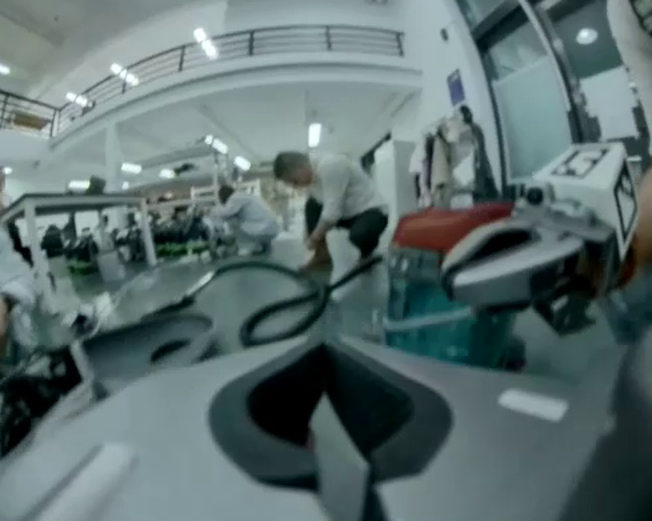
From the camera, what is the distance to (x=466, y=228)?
0.959 ft

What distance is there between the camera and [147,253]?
1565 mm

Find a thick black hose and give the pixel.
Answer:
(279, 304)

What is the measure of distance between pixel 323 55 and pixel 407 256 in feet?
10.949

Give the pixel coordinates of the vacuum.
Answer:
(452,225)

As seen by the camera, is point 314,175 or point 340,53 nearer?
point 314,175

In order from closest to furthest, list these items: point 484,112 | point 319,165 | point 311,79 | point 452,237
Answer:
point 452,237 → point 319,165 → point 484,112 → point 311,79

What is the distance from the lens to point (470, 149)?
173.6cm

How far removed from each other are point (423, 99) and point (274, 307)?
3480 millimetres

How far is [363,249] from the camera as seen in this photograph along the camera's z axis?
1.110 m

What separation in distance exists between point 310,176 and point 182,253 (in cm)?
181.7

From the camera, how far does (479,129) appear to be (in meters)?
1.518

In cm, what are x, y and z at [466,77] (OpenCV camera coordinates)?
(166.1, -207.0, 148.6)

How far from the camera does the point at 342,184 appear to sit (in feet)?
3.479

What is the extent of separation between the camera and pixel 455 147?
1932mm

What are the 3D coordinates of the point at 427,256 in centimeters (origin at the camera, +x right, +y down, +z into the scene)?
(17.8, -0.5, 33.3)

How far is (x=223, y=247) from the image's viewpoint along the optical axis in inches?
78.04

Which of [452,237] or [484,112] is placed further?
[484,112]

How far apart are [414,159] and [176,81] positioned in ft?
12.063
